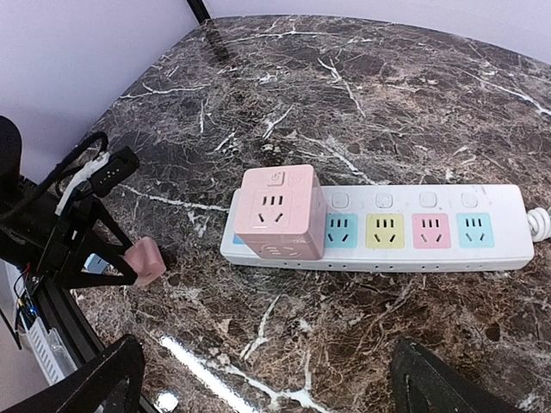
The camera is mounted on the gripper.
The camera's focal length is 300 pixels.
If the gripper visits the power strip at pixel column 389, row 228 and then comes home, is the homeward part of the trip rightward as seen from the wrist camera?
no

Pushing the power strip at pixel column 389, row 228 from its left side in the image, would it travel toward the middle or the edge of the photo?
the edge

